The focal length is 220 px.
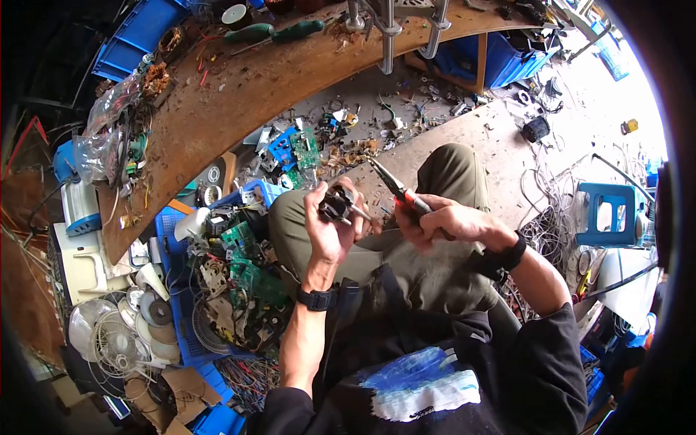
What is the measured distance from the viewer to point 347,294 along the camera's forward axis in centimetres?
36.0

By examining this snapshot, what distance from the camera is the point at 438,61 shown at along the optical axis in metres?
0.793

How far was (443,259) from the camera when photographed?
38.7 cm

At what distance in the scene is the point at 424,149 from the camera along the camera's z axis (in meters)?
0.899

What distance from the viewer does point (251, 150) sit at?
1.081 meters

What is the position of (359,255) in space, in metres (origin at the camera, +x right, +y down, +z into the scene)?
(0.053, 0.078, 0.455)

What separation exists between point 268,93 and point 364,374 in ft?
1.627

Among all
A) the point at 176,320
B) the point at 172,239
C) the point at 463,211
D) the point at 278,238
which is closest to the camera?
the point at 463,211

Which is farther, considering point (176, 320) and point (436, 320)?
point (176, 320)

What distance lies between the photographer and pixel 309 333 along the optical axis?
13.16 inches

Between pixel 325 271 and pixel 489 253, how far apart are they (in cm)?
26.9

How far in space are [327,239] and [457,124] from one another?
94.5cm

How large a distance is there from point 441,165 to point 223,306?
704 mm

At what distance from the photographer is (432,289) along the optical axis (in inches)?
14.96

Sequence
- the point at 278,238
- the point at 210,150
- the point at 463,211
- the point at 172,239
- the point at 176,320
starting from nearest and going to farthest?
the point at 463,211, the point at 210,150, the point at 278,238, the point at 176,320, the point at 172,239

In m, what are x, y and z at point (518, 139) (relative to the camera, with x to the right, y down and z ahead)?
(0.952, -0.405, 0.795)

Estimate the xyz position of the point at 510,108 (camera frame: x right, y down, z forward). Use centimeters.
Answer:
(95.1, -59.0, 80.2)

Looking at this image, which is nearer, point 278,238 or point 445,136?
point 278,238

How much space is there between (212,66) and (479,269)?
0.625 metres

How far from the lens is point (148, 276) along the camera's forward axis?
2.504 ft

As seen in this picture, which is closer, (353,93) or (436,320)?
(436,320)

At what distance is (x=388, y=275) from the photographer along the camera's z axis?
16.38 inches

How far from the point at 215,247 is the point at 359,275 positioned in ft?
1.593
